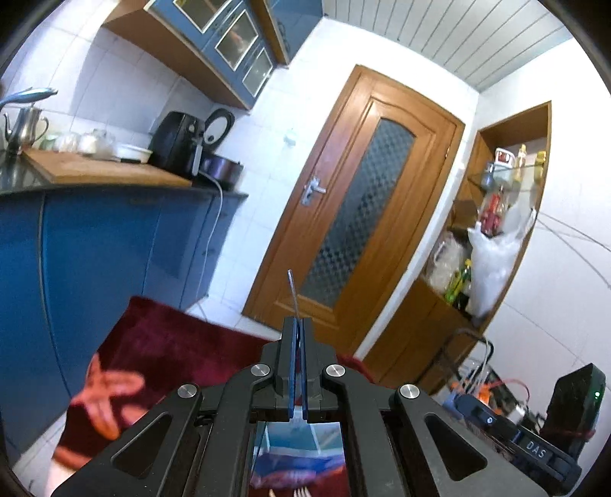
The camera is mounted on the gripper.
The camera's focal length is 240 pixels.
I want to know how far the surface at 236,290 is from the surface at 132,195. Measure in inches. 44.9 inches
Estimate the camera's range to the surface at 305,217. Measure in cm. 141.5 centimetres
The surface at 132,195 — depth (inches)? 20.9 inches
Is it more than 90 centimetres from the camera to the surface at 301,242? yep
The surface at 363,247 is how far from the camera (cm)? 143.6 centimetres
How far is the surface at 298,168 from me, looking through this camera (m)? 1.372 metres
